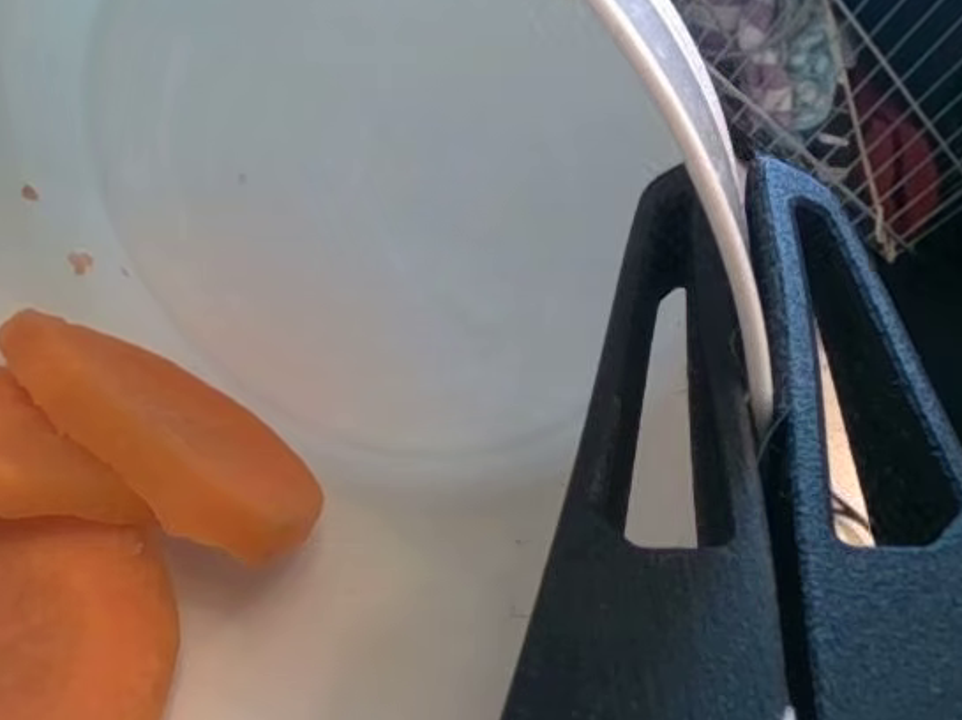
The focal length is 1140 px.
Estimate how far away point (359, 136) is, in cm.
16.3
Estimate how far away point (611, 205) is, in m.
0.154
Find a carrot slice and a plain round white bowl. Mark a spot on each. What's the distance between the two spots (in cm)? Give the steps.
Carrot slice: pixel (230, 487), depth: about 16.4 cm
Plain round white bowl: pixel (127, 37), depth: about 16.0 cm
Gap in the image plane: about 6.6 cm
Depth gap = 16.4 - 16.0 = 0.4 cm
Distance = sqrt(gap in the image plane^2 + depth gap^2) = sqrt(6.6^2 + 0.4^2) = 6.6 cm
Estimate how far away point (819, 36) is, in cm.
95.5
